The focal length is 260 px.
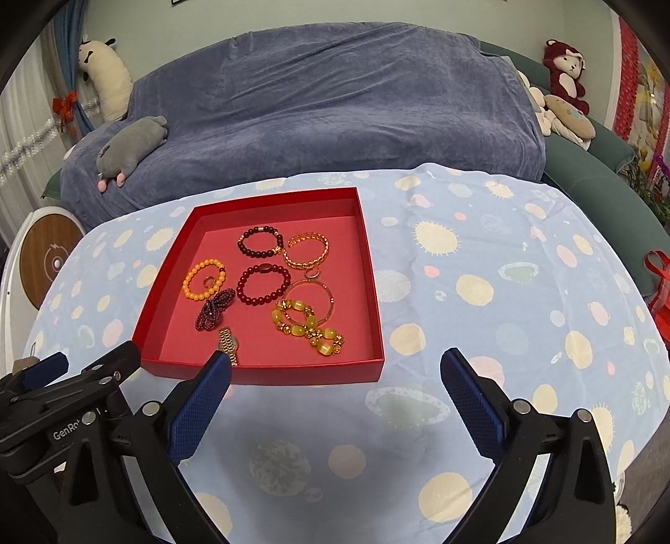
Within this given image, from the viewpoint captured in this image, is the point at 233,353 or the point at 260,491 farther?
the point at 233,353

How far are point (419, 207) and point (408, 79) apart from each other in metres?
0.999

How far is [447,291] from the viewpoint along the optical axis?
0.888 ft

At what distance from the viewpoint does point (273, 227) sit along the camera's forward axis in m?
0.351

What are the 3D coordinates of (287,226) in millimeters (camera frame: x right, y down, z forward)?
(-70, -79, 361)

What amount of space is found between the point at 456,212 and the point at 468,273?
129 millimetres

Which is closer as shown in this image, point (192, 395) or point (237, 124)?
point (192, 395)

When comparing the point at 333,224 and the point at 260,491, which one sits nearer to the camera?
the point at 260,491

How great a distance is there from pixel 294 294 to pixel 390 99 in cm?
107.4

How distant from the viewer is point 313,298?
0.909ft

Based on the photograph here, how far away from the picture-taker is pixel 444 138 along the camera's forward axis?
2.559 ft

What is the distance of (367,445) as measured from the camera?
0.178 m

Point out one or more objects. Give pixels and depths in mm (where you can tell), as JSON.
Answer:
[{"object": "red bag", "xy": [663, 291]}, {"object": "yellow stone bracelet", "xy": [310, 327]}, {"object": "gold watch", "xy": [228, 345], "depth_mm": 236}, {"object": "orange bead bracelet", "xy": [204, 279]}, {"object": "shallow red box", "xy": [268, 371], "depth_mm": 187}, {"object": "gold chain bangle", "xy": [307, 250]}]

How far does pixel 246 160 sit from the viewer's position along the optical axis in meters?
0.784

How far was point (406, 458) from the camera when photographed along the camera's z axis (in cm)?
16.7

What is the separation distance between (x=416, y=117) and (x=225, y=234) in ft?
2.895

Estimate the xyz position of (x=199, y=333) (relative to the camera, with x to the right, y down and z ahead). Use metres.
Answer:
(-0.150, 0.057, 0.254)

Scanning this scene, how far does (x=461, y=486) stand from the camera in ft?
0.467
